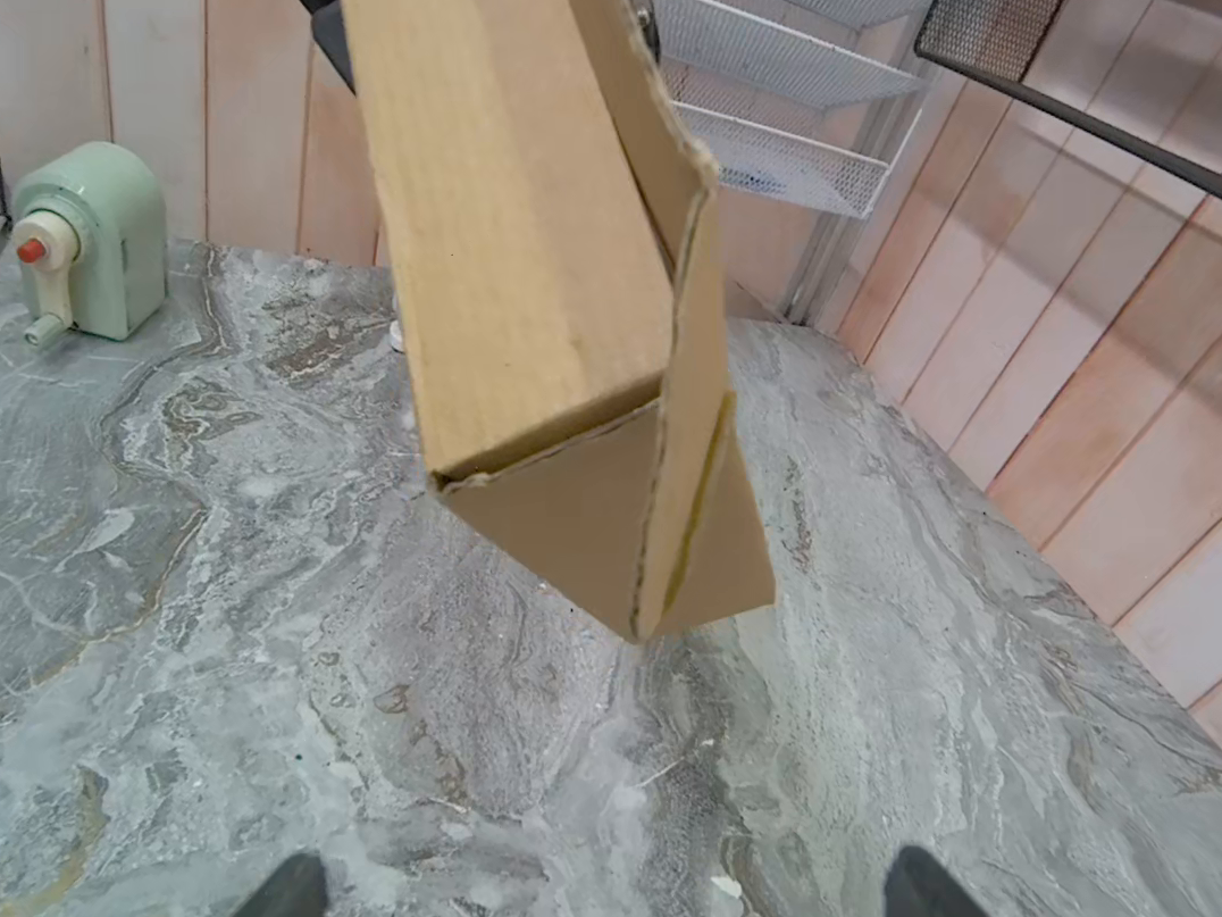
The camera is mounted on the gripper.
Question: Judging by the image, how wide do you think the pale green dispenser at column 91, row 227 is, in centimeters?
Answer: 8.2 centimeters

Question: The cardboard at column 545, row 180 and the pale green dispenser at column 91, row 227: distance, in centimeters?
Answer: 39.2 centimeters

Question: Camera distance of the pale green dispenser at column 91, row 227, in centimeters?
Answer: 41.1 centimeters

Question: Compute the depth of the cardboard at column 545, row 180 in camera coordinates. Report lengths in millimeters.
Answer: 135 millimeters

